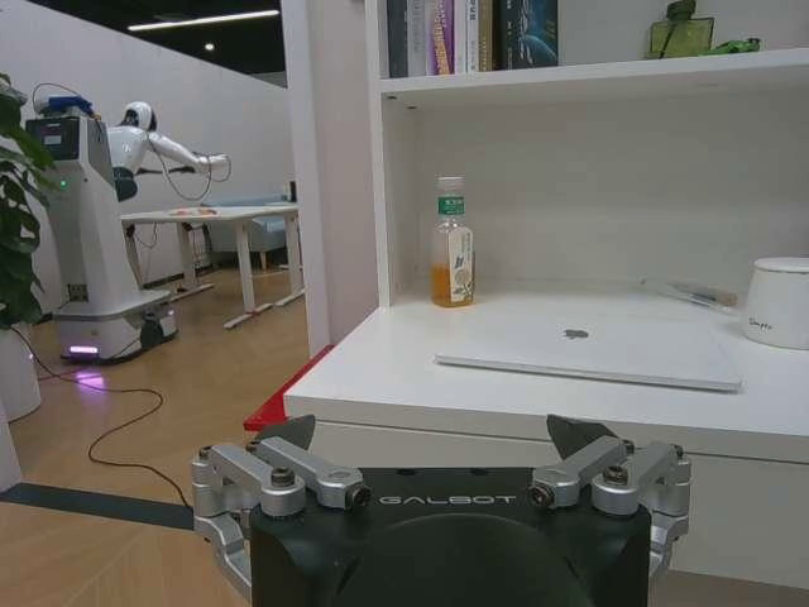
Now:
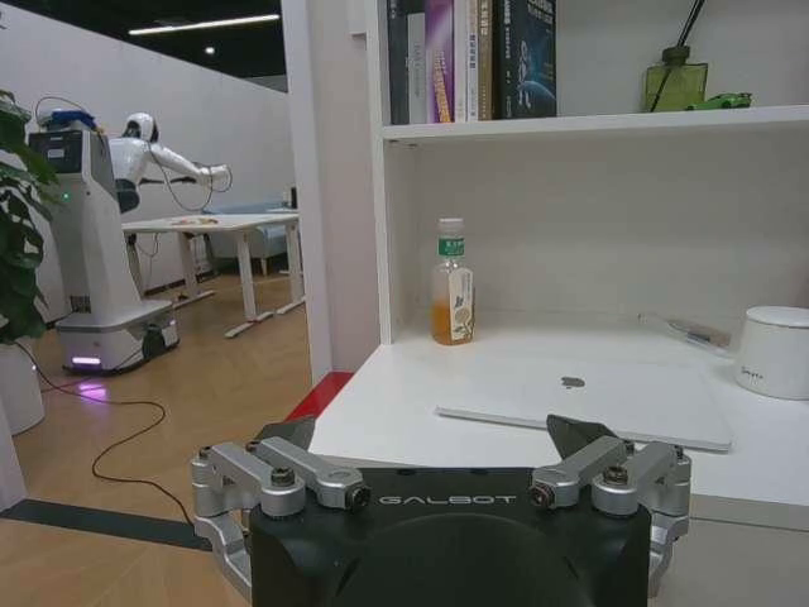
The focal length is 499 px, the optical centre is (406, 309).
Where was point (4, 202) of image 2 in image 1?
[1, 187]
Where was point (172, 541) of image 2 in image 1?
[168, 523]
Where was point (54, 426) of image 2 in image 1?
[51, 413]
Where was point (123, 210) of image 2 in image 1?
[120, 198]
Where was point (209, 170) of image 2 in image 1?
[207, 159]
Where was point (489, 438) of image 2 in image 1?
[490, 382]
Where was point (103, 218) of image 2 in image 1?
[100, 205]
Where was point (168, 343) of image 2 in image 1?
[167, 333]
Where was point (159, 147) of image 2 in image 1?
[158, 136]
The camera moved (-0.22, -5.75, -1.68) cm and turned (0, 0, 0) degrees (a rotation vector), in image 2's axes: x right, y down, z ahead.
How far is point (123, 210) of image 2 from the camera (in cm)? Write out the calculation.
Same point in image 1: (120, 198)
Lens distortion: small
Corrected for the turn = (120, 198) rotated by (0, 0, 0) degrees = (120, 198)
Shift in y = 198 - 210 = -12 px
Pixels from centre = 198 - 309 = -111 px
Depth = (focal length * move down - pixels from centre * move ahead) / shift = (499 * (-5.75) - (-111) * (-1.68)) / (-12) = (-2869.25 - 186.48) / (-12) = -3055.73 / (-12) = 254.6 cm
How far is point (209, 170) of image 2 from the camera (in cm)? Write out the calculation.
Same point in image 1: (207, 159)
Lens distortion: small
Corrected for the turn = (207, 159) rotated by (0, 0, 0) degrees = (207, 159)
Shift in y = 159 - 170 = -11 px
Pixels from centre = 159 - 309 = -150 px
Depth = (focal length * move down - pixels from centre * move ahead) / shift = (499 * (-5.75) - (-150) * (-1.68)) / (-11) = (-2869.25 - 252) / (-11) = -3121.25 / (-11) = 283.8 cm
